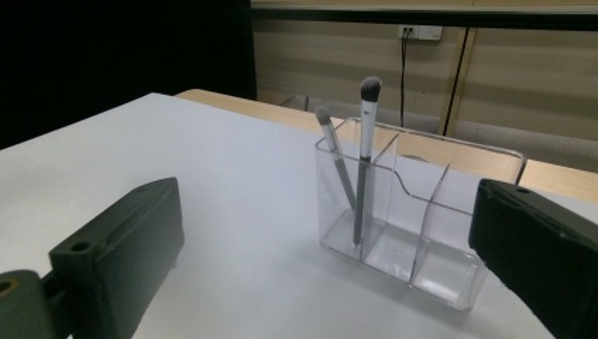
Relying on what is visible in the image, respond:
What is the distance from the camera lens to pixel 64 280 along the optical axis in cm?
5.7

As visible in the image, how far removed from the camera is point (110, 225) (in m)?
0.06

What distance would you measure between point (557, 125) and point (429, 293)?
4.601 ft

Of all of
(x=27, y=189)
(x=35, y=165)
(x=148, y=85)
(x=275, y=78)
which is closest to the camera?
(x=27, y=189)

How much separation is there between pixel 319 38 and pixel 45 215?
4.779 feet

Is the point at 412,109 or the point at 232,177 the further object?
the point at 412,109

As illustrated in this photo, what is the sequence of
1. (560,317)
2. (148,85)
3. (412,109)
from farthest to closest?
1. (412,109)
2. (148,85)
3. (560,317)

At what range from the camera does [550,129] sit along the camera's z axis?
1.25 m

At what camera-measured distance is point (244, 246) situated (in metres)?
0.28

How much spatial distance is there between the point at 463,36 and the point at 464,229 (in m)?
1.32

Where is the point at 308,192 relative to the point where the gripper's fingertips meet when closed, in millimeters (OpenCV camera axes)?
(2, 20, 230)

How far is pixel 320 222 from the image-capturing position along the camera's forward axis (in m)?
0.26

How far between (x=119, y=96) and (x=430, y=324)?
1097 millimetres

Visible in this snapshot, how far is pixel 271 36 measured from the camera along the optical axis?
5.531 ft

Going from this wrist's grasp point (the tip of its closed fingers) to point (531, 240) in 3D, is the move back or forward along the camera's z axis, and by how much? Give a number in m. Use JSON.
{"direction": "back", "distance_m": 0.041}

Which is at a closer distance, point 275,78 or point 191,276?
point 191,276

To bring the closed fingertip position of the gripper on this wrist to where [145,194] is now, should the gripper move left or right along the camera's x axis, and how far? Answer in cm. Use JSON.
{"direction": "left", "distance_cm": 4.8}

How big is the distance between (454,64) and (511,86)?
0.782 feet

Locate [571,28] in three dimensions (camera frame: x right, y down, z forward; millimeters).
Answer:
(697, -356, 778)

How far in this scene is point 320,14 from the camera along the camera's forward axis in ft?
3.62

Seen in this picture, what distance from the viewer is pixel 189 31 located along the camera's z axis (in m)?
1.15

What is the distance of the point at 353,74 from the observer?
1549 millimetres

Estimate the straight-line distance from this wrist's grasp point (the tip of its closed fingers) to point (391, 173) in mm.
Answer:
97

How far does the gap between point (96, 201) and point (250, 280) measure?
8.79 inches

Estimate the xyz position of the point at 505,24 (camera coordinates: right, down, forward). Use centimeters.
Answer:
(57.6, -39.9, 84.4)

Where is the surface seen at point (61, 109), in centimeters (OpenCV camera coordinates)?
(-68.7, -17.1, 88.1)

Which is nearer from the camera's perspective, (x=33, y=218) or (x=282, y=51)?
(x=33, y=218)
